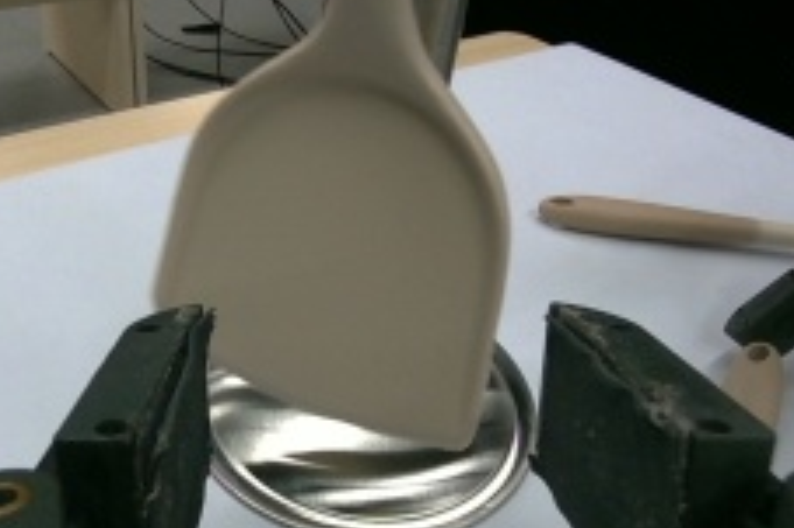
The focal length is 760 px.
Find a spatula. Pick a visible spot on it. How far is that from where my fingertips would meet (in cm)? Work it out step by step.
Where the fingertips would meet: at (379, 358), depth ~ 11.4 cm
Spatula: at (348, 281), depth ~ 19.5 cm
Ahead = object depth - fingertip depth = 19.5 - 11.4 = 8.1 cm
Right of the fingertips ~ -0.1 cm
Down from the fingertips ~ -1.4 cm
Straight-line distance = sqrt(ahead**2 + right**2 + down**2) = sqrt(8.1**2 + (-0.1)**2 + (-1.4)**2) = 8.2 cm
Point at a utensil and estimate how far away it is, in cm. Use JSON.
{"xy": [606, 215], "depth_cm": 43.0}
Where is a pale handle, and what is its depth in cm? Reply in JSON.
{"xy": [753, 368], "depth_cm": 34.7}
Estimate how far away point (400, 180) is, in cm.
18.3
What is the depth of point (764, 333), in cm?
33.8
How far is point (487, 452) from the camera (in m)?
0.309
